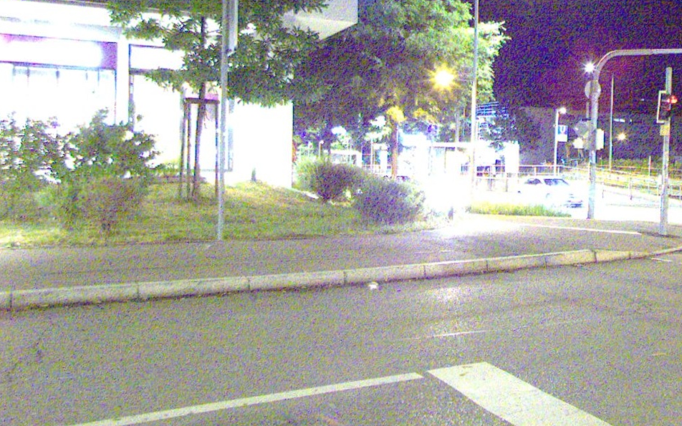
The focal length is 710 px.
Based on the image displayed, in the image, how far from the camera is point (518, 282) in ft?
26.1

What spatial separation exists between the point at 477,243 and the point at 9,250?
5.78 meters

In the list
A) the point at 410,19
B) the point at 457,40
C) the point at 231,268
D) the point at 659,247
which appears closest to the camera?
the point at 231,268

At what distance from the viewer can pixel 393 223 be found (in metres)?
11.5

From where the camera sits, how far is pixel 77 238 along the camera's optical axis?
938cm

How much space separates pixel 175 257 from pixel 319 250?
67.7 inches

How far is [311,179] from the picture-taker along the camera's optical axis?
17.6 meters

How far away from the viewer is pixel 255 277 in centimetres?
774

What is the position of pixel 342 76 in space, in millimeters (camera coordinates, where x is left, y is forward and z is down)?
(-130, 33618, -6253)

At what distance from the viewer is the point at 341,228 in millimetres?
11000

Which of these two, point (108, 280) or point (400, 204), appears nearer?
point (108, 280)

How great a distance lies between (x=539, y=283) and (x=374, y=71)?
83.2 feet

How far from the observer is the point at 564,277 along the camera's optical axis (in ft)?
27.3

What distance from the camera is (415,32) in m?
29.1

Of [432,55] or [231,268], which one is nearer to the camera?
[231,268]

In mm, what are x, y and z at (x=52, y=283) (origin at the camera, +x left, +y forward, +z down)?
(2632, 7033, 611)

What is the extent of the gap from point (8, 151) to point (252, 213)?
381cm

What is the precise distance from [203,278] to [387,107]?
908 inches

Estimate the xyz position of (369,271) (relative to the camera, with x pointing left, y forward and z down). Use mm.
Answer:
(-355, 8366, 659)

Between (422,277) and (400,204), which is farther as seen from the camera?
(400,204)

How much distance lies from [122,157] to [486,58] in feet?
81.3

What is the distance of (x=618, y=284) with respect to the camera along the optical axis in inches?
313

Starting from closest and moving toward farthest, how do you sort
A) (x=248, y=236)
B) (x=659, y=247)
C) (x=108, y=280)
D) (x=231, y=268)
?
(x=108, y=280) < (x=231, y=268) < (x=248, y=236) < (x=659, y=247)
